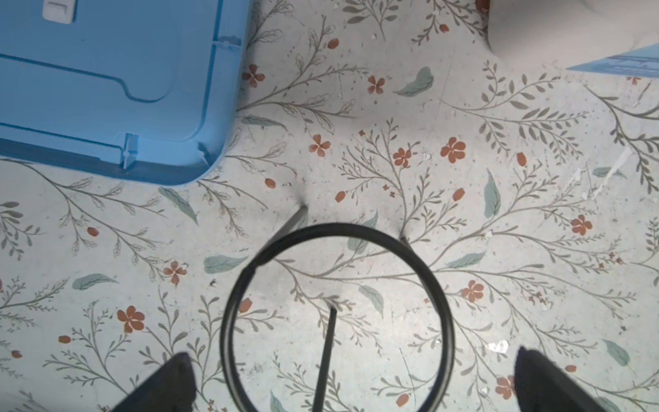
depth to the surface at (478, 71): 212 millimeters
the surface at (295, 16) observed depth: 215 millimeters
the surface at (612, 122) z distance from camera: 210 millimeters
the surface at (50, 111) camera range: 230 millimeters
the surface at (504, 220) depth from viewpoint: 225 millimeters
